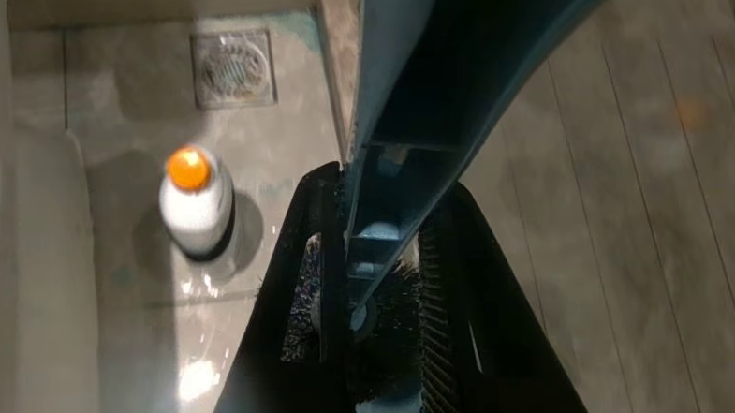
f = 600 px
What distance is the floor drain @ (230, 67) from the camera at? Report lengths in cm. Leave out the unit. 73.0
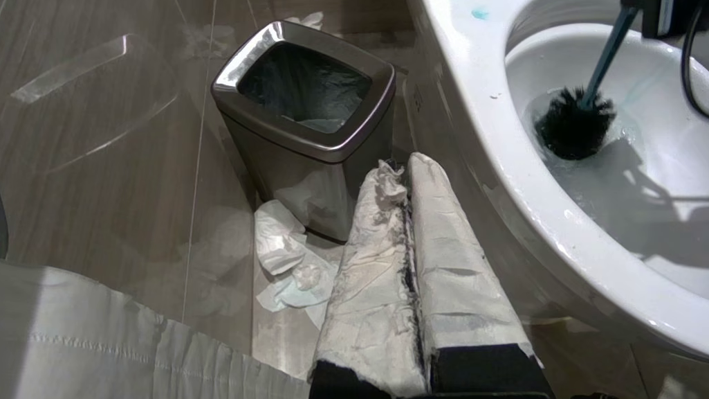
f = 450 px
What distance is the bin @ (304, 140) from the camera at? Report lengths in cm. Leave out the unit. 61.2
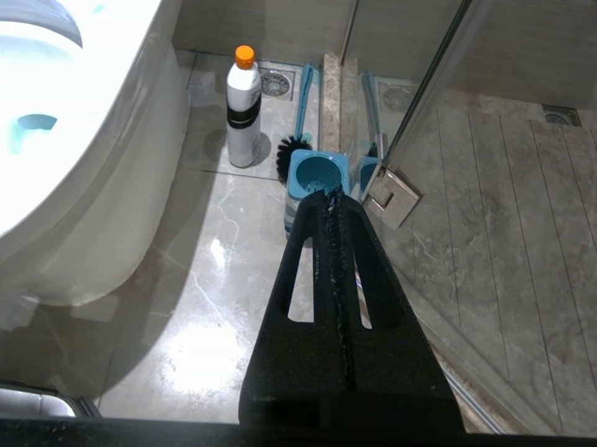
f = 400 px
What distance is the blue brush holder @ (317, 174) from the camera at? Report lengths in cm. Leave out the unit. 72.6
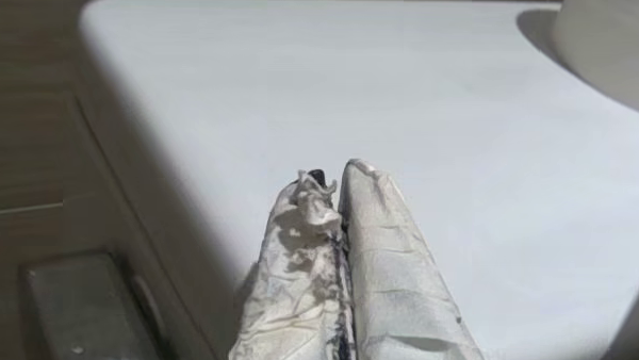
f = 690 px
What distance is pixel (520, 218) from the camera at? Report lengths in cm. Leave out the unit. 18.6
